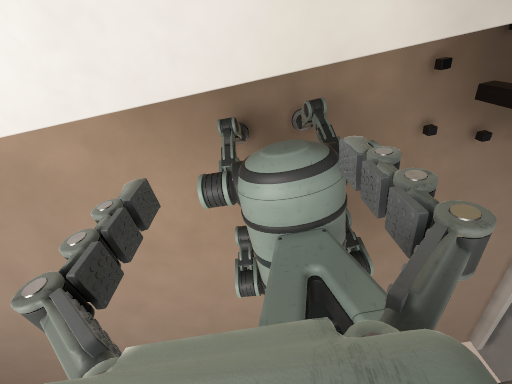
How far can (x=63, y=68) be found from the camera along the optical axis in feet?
0.794

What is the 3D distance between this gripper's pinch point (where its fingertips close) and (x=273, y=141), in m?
0.951

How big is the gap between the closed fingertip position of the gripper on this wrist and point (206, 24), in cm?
17.3

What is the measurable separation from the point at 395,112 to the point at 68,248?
3.952 feet

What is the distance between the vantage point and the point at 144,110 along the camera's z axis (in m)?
0.974

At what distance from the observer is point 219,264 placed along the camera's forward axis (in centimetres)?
147.6

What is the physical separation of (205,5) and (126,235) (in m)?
0.219

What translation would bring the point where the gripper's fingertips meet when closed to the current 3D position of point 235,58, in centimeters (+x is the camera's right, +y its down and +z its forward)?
(-1.4, -12.5, 9.6)

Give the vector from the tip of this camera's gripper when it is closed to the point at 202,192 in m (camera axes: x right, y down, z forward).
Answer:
(-0.122, 0.012, 0.435)

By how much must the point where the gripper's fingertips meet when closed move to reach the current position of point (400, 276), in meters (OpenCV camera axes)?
(0.044, 0.033, -0.087)

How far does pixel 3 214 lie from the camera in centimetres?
120.4

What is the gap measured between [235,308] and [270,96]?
4.758 feet

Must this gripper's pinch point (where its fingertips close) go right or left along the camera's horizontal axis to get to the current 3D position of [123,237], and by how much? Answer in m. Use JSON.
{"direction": "left", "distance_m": 0.057}

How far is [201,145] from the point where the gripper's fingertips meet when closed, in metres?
0.964

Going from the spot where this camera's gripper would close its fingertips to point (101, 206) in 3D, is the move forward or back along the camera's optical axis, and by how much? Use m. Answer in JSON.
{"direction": "back", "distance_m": 0.026}

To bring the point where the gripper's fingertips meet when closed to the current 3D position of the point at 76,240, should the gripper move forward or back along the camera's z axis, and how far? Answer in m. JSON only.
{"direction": "back", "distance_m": 0.047}

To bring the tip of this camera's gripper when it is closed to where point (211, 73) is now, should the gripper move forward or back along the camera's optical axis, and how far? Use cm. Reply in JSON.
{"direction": "forward", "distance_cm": 10.2}

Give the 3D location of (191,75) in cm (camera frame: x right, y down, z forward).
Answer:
(-6.7, -12.1, 25.1)

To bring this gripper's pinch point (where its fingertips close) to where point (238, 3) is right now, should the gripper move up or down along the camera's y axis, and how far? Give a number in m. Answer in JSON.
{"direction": "up", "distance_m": 0.162}

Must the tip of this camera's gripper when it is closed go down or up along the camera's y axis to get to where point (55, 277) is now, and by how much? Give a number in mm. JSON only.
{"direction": "down", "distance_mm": 41}
